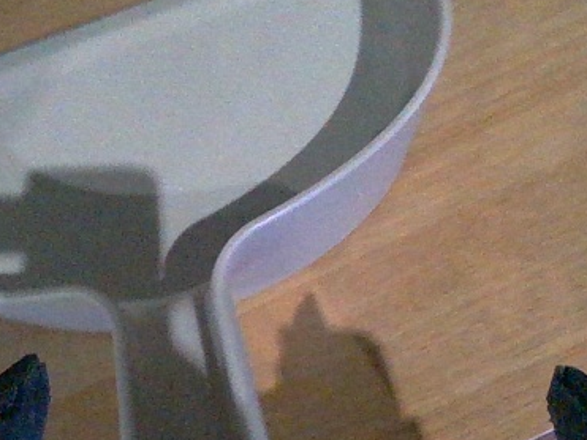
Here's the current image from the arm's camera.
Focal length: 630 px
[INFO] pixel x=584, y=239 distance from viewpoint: 22.6 cm.
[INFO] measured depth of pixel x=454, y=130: 25.1 cm.
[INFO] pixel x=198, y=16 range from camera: 28.7 cm.
